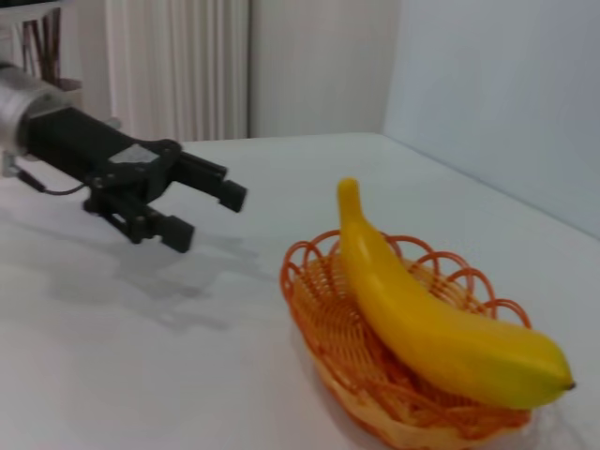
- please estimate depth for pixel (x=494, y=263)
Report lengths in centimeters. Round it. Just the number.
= 46
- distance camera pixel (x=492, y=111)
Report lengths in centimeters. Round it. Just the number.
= 64
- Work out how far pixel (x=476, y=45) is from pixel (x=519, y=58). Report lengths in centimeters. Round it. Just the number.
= 7
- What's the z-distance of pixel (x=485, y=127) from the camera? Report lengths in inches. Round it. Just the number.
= 25
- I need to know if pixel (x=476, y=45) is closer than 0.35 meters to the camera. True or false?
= false
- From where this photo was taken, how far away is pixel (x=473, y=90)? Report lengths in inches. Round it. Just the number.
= 26
